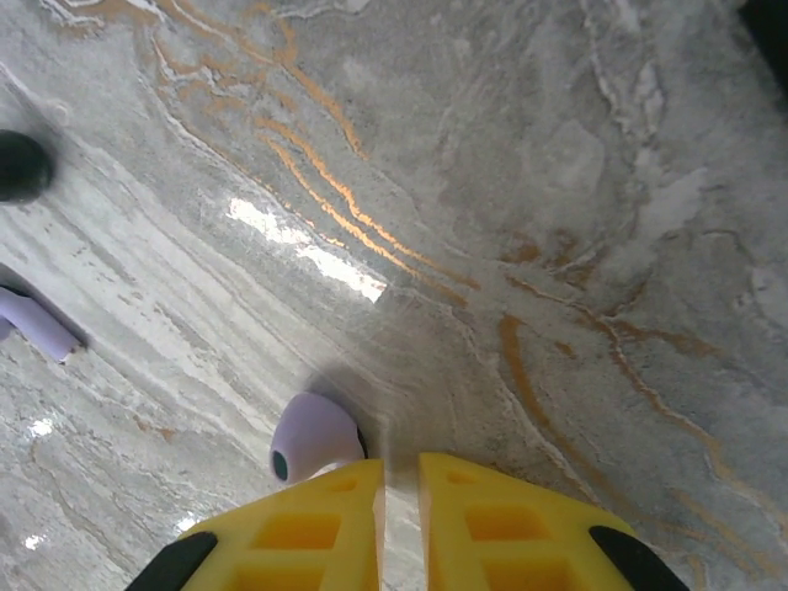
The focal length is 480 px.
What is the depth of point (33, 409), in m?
0.129
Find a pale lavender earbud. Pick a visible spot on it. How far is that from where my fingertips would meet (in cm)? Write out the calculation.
Where the fingertips would meet: pixel (401, 478), depth ≈ 9.3 cm
Pale lavender earbud: pixel (315, 436), depth ≈ 8.7 cm
Forward = object depth - fingertip depth = 8.7 - 9.3 = -0.6 cm
Right of the fingertips ≈ -1.6 cm
Down from the fingertips ≈ -1.0 cm
Total distance = sqrt(forward^2 + right^2 + down^2) = sqrt((-0.6)^2 + (-1.6)^2 + (-1.0)^2) = 2.0 cm
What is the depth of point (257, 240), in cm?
8.4
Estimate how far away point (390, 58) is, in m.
0.065
